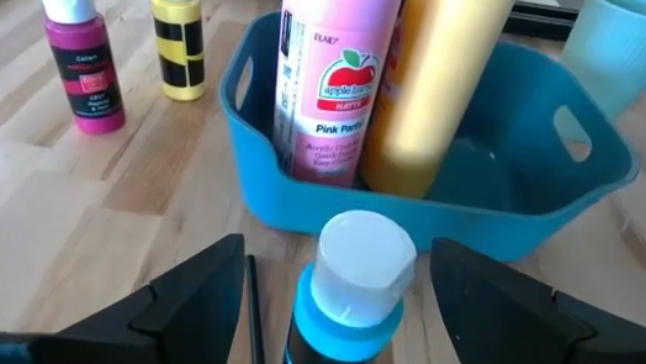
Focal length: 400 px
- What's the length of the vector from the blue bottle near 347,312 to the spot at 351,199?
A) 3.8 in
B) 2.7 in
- A)
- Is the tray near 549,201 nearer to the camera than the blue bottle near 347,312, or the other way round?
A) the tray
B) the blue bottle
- B)
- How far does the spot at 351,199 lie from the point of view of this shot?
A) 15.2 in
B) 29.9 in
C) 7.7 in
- C)
